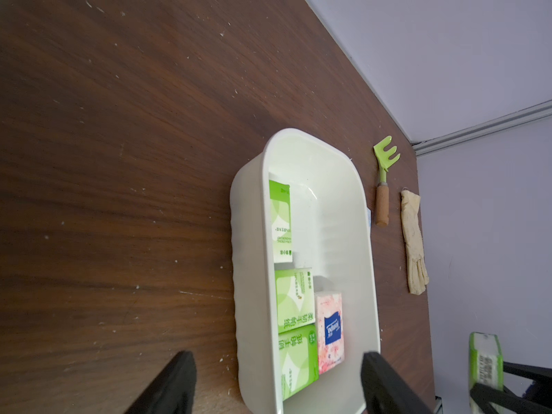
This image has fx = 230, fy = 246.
Q1. Point column 287, row 91 — depth? In cm, please. Leave out the unit.
A1. 31.7

Q2. Okay, point column 431, row 316 versus point column 103, row 79: which one's closer to the camera?
A2. point column 103, row 79

Q3. What is the distance between the camera and point column 75, row 177? In cm, please. Leave out the unit.
A3. 14.8

Q4. Which one is farther, camera-wise: point column 513, row 28 or point column 454, row 298?
A4. point column 454, row 298

Q5. Depth reading at point column 410, row 322? In cm, please. Leave out the unit.
A5. 51.9

Q6. need distance point column 431, row 316 to point column 513, row 28
In cm, please. Leave out the unit.
A6. 64.6

